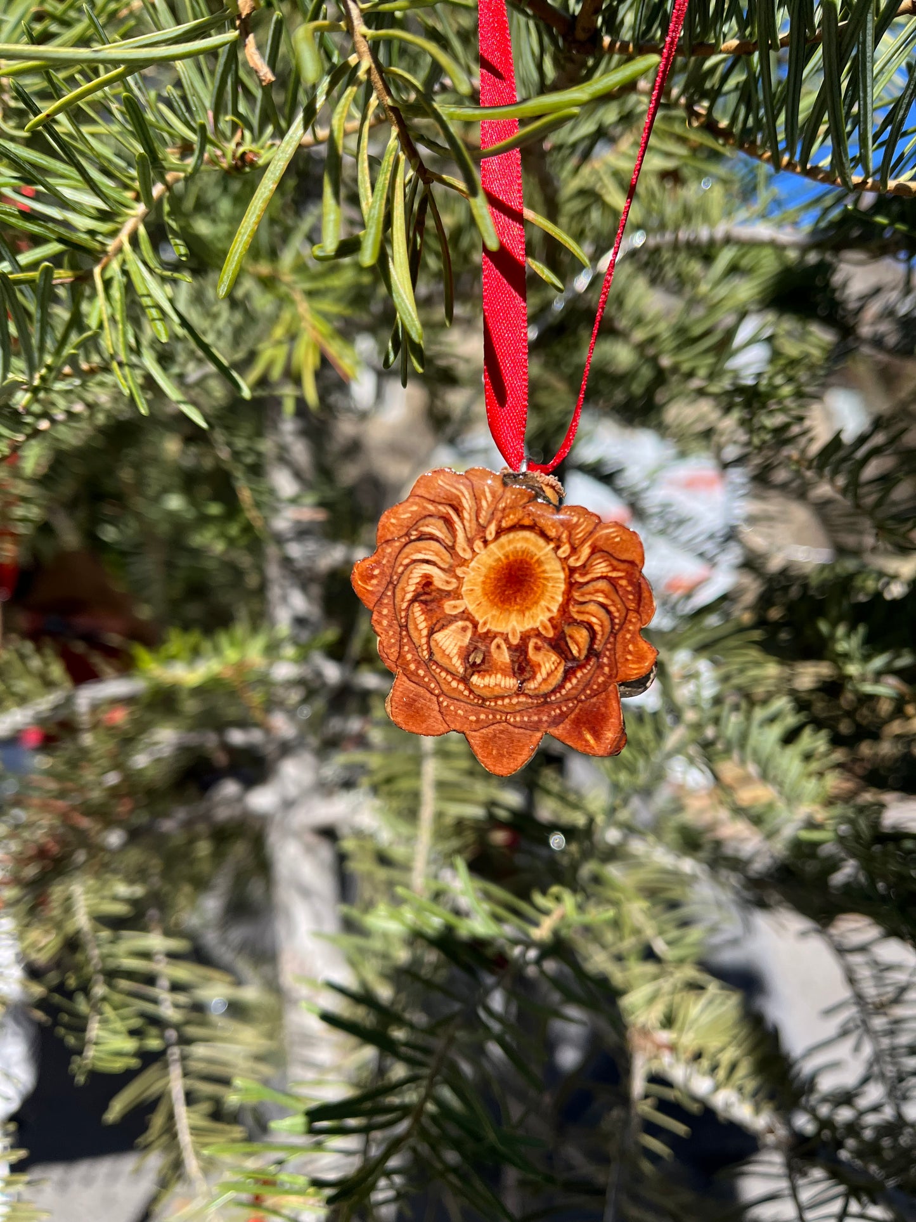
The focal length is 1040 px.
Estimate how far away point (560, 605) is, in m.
0.181
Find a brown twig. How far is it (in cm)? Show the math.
Pixel: (138, 219)
Edges: (98, 269), (177, 170)
Span in the image = sqrt((177 - 98)^2 + (269 - 170)^2) = 127 px
Physical span: about 2.1 cm
Distance from the camera = focal length * physical span / span in the image = 1040 * 2.1 / 127 = 17.2 cm
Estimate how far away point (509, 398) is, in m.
0.180
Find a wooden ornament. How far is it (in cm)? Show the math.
Pixel: (507, 615)
Edges: (404, 502), (624, 742)
Span in the image = sqrt((624 - 404)^2 + (742 - 502)^2) = 326 px
Physical span: about 5.7 cm
Distance from the camera = focal length * physical span / span in the image = 1040 * 5.7 / 326 = 18.2 cm
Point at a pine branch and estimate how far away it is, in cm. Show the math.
Pixel: (176, 1065)
Edges: (151, 910), (200, 1196)
Span in the image = sqrt((200 - 151)^2 + (1196 - 910)^2) = 290 px
Physical span: about 7.8 cm
Distance from the camera = focal length * physical span / span in the image = 1040 * 7.8 / 290 = 28.0 cm
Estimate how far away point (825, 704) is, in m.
0.282
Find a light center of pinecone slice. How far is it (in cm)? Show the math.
Pixel: (515, 585)
Edges: (491, 631), (540, 536)
Span in the image = sqrt((540 - 491)^2 + (631 - 536)^2) = 107 px
Physical span: about 1.9 cm
Distance from the camera = focal length * physical span / span in the image = 1040 * 1.9 / 107 = 18.5 cm
